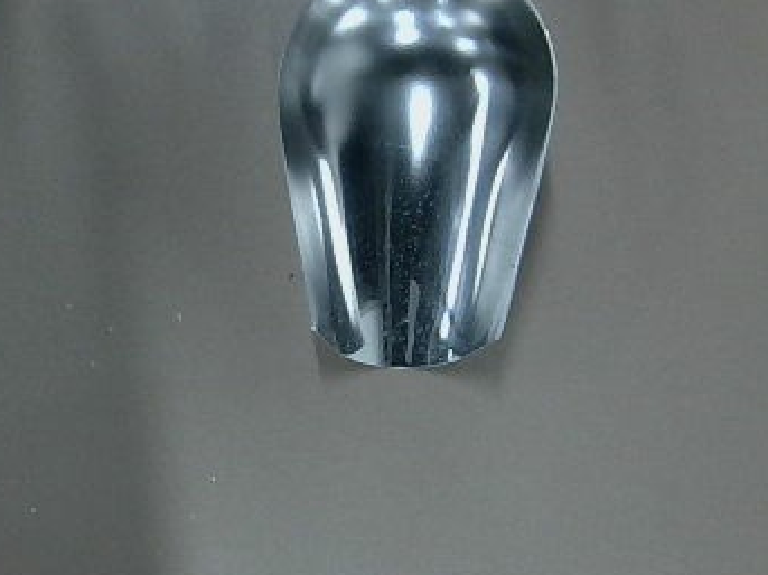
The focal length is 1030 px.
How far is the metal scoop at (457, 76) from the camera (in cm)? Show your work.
Physical size ~ 9.5 cm
Edges: (281, 76), (556, 76)
Size in pixels = 556 - 281 = 275 px
Distance from the camera = focal length * physical size / size in pixels = 1030 * 9.5 / 275 = 35.6 cm
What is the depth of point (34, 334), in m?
0.403
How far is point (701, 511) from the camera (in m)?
0.385
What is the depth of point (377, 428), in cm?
39.4
